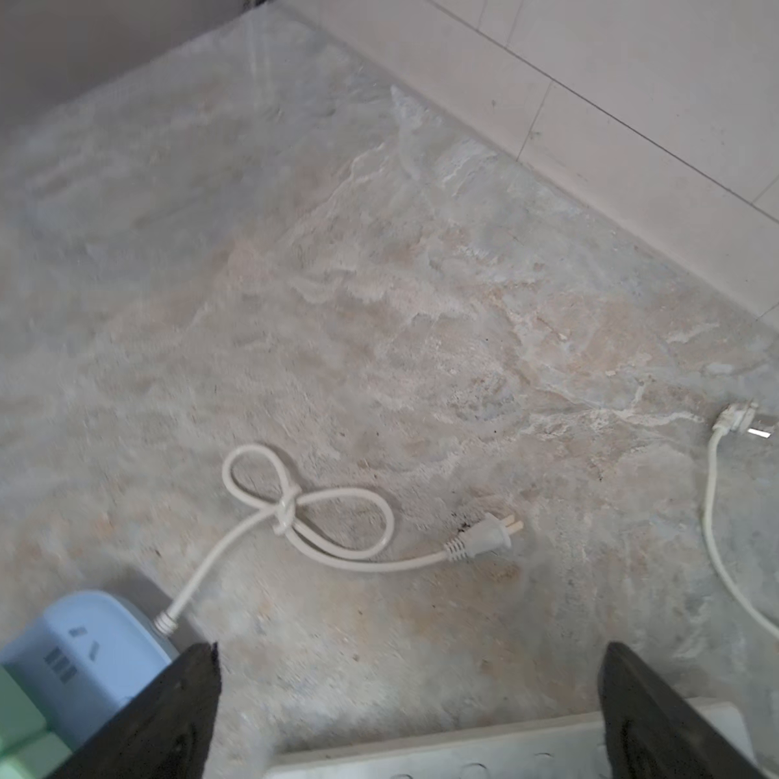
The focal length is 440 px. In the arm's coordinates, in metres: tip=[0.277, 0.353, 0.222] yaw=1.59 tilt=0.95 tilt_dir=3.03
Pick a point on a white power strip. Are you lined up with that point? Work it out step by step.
White power strip: pixel (543, 748)
Spot straight below the gripper: (344, 658)
Gap right in the image: about 0.118 m
Gap up in the image: about -0.043 m
Image right, in the arm's axes = (cos(yaw), sin(yaw)) = (cos(1.59), sin(1.59)) = (-0.019, 1.000)
Image up, in the arm's axes = (-sin(yaw), cos(yaw)) = (-1.000, -0.019)
Move = gap right * image right + gap up * image up = 0.118 * (-0.019, 1.000) + (-0.043) * (-1.000, -0.019) = (0.041, 0.119) m
New position = tip + move = (0.277, 0.353) + (0.041, 0.119) = (0.318, 0.472) m
Distance to move = sqrt(0.041^2 + 0.119^2) = 0.126 m
Lined up (within 0.02 m)? 0.126 >= 0.02, so no
